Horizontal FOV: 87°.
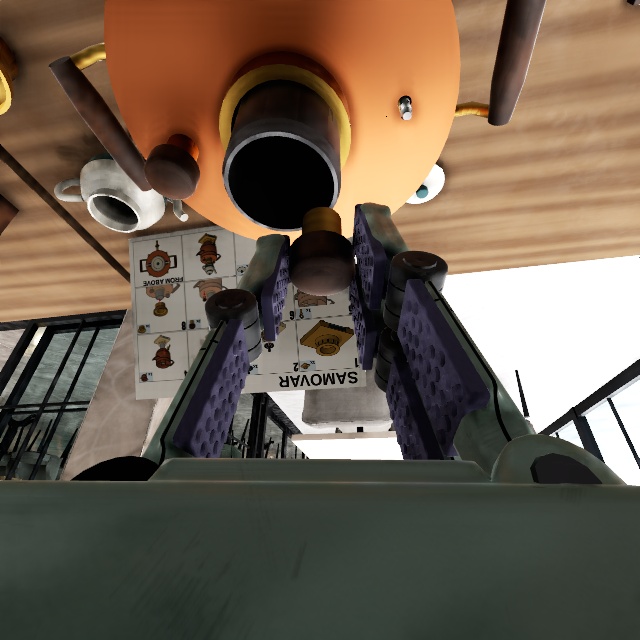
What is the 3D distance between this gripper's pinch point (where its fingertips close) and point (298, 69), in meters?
0.104

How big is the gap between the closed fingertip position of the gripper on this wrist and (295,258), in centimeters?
1.2

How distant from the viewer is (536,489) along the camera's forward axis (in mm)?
38

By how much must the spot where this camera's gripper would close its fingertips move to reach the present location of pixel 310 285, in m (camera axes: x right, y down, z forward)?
(-0.004, 0.003, 0.007)

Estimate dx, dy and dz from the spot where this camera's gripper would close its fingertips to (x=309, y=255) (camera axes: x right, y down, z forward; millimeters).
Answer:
(-4, -7, -3)

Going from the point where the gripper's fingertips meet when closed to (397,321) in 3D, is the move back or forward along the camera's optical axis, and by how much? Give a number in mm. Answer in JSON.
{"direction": "back", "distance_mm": 36}

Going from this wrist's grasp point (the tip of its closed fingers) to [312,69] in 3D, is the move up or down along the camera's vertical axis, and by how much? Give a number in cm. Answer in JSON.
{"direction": "up", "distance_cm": 10.2}

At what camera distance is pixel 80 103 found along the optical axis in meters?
0.216

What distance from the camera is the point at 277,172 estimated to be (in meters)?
0.209

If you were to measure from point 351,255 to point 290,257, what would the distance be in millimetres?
24

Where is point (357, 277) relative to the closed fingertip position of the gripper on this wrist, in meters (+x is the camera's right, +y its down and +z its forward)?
(0.015, 0.000, 0.007)

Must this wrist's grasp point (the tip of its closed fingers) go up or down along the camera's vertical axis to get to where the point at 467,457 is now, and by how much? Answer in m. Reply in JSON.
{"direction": "down", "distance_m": 0.040}

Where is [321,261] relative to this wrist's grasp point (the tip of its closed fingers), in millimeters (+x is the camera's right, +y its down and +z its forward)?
(0, -5, -2)

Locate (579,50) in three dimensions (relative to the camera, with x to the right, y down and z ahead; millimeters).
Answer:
(297, -309, 382)

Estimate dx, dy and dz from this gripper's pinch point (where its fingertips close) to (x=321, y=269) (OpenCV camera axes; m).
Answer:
(0.000, -0.002, 0.000)

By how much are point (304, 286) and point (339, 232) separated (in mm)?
28

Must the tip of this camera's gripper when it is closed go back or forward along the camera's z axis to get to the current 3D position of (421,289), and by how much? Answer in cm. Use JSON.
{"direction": "back", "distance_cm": 5.0}

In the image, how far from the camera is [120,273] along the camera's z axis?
72.5 cm

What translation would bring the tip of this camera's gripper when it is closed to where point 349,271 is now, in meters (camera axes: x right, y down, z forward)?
(0.011, -0.002, 0.003)

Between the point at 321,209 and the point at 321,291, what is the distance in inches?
1.44
